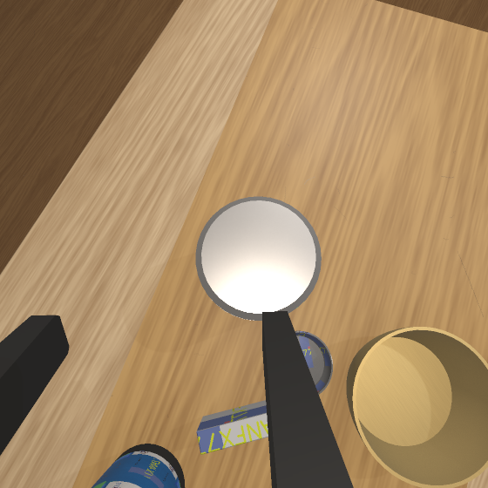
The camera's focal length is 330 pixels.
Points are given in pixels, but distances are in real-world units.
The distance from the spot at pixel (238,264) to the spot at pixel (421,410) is 20.6 centimeters.
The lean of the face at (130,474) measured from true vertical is 0 degrees.
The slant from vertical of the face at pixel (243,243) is 90 degrees.
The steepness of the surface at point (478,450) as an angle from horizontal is 83 degrees.
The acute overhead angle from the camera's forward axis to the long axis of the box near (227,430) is 79 degrees.
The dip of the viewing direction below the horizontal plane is 78 degrees.
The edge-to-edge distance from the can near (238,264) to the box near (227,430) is 6.7 centimeters.
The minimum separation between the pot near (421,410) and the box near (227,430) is 4.5 centimeters.
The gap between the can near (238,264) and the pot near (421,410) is 6.3 centimeters.
